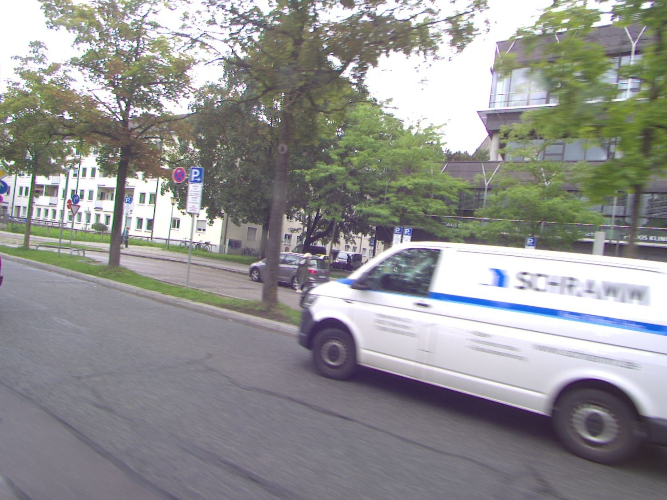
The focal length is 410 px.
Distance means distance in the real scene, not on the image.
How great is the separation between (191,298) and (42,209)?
64664 mm

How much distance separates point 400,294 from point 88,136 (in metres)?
13.3

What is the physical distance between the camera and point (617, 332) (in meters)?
3.82

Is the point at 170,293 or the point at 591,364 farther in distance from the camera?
the point at 170,293

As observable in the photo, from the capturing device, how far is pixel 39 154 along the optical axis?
17162 millimetres

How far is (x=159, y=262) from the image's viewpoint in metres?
24.1

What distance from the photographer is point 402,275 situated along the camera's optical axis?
5583 mm

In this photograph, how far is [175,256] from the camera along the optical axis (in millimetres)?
28367

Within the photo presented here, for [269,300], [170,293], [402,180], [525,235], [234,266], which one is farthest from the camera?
[234,266]

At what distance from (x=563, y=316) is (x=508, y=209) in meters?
18.0

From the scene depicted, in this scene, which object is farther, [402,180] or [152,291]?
[402,180]

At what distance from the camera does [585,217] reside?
17900 mm

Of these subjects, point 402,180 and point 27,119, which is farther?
point 402,180

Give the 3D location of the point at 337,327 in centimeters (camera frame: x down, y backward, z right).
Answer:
(104, -571, 5)

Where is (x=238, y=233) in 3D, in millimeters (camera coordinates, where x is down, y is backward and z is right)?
(-1700, -44287, -10166)

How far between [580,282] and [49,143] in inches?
777

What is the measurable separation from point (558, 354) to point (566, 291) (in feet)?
2.04

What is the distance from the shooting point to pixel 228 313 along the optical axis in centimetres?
922

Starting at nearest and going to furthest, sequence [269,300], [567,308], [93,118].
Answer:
1. [567,308]
2. [269,300]
3. [93,118]

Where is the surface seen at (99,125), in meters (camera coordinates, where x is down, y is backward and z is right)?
(-3.59, -12.65, -7.03)

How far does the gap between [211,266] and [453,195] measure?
15227 millimetres

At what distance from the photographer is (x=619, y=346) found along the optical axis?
3797 mm

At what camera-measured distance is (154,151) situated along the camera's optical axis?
13440mm
